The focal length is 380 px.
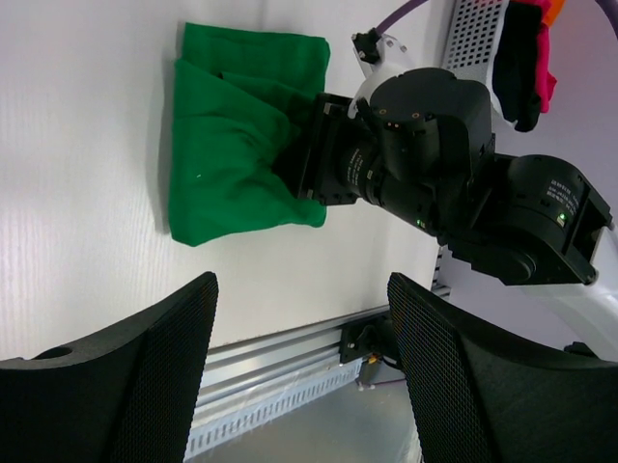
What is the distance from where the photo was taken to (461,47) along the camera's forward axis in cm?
63.0

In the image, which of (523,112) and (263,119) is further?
(523,112)

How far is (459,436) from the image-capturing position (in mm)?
82

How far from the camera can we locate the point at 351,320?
2.077 feet

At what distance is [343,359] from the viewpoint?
24.56 inches

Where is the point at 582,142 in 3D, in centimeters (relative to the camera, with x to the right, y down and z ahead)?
(53.2, -17.8, 73.1)

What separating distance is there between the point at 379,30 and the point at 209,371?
0.395m

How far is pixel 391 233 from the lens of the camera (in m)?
0.666

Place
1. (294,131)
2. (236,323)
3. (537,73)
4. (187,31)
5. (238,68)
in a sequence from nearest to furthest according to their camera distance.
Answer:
(187,31)
(238,68)
(294,131)
(236,323)
(537,73)

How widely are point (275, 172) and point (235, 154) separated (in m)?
0.057

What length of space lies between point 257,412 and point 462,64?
627 millimetres

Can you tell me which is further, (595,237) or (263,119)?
(263,119)

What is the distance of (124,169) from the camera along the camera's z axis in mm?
328

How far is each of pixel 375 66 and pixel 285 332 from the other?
0.356 meters

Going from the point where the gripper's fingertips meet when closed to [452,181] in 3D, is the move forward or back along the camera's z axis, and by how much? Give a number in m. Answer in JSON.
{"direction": "forward", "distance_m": 0.096}

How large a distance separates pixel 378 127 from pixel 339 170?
97mm

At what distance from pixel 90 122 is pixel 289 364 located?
15.45 inches

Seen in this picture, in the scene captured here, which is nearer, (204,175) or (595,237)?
(595,237)

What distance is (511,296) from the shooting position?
82.9cm

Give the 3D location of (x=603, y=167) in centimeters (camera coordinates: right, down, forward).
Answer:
(55.5, -12.6, 70.9)

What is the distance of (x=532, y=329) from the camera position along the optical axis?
79.7cm

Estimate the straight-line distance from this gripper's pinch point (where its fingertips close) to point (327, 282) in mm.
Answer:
419

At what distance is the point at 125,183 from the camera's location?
0.331 metres

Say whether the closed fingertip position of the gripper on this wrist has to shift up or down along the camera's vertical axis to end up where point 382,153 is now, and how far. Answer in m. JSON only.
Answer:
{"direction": "up", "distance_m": 0.073}

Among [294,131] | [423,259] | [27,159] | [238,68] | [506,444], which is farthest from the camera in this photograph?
[423,259]

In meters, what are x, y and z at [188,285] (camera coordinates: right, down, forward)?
(-0.039, 0.017, 0.123)

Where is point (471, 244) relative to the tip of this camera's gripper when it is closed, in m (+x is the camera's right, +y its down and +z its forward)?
(0.109, -0.011, 0.099)
